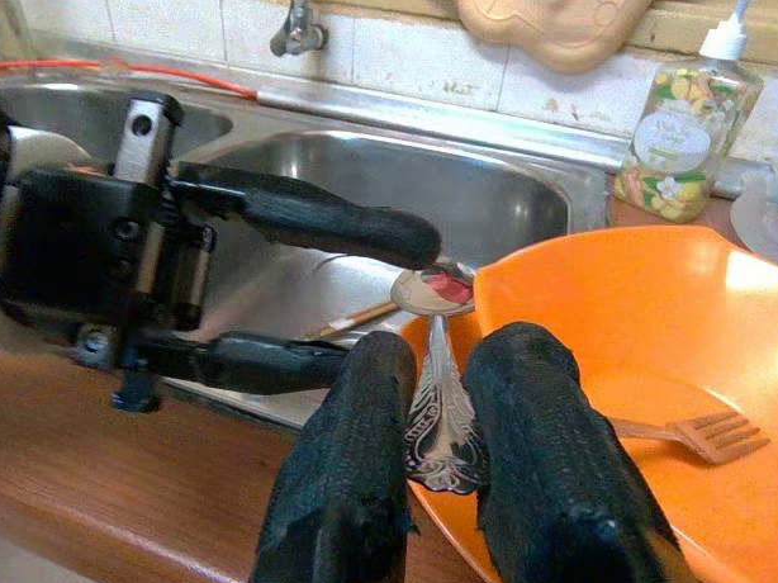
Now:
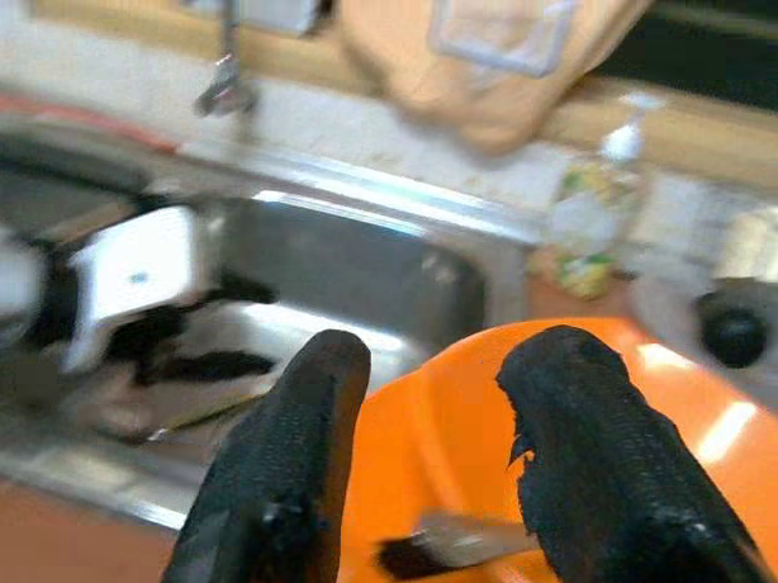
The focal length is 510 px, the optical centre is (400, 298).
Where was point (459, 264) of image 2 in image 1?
[536, 190]
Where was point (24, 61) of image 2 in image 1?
[119, 22]
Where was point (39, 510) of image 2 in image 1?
hidden
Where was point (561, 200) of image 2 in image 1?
[648, 115]
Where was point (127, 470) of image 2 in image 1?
hidden
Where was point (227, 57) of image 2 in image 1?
out of view
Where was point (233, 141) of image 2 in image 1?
[309, 81]
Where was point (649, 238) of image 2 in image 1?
[757, 153]
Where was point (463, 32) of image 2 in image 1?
out of view
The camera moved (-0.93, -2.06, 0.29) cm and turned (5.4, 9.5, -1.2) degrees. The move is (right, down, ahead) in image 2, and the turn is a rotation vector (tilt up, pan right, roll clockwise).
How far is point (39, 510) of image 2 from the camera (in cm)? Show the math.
In image 1: hidden, so can't triangulate
Estimated depth ≈ 20.3 cm
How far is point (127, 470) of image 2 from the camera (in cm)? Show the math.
In image 1: hidden, so can't triangulate
Estimated depth ≈ 22.3 cm
